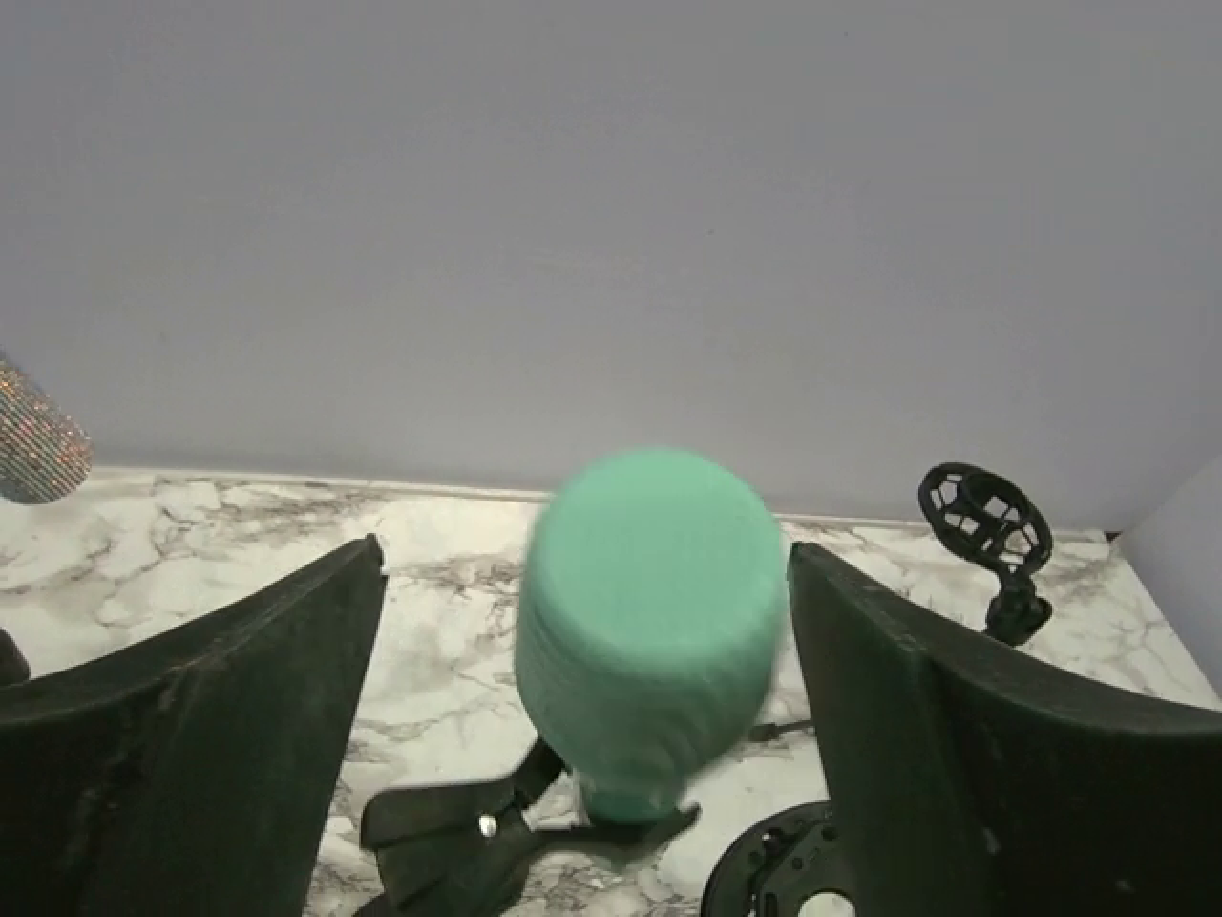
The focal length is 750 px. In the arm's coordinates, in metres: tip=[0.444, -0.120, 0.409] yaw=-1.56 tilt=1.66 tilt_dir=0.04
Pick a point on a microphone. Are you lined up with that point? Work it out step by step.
Microphone: pixel (44, 447)
Going straight down, the gripper lands: below the image
Offset right in the image ≈ -0.192 m
Offset up in the image ≈ 0.125 m
Image right, in the arm's axes = (cos(yaw), sin(yaw)) = (cos(-1.56), sin(-1.56)) = (0.011, -1.000)
Image up, in the arm's axes = (-sin(yaw), cos(yaw)) = (1.000, 0.011)
Move = offset right × image right + offset up × image up = -0.192 × (0.011, -1.000) + 0.125 × (1.000, 0.011) = (0.123, 0.193) m
New position = tip + move = (0.444, -0.120) + (0.123, 0.193) = (0.567, 0.073) m
Distance to move = √(0.123² + 0.193²) = 0.229 m
Lined up (within 0.02 m)? 0.229 ≥ 0.02, so no
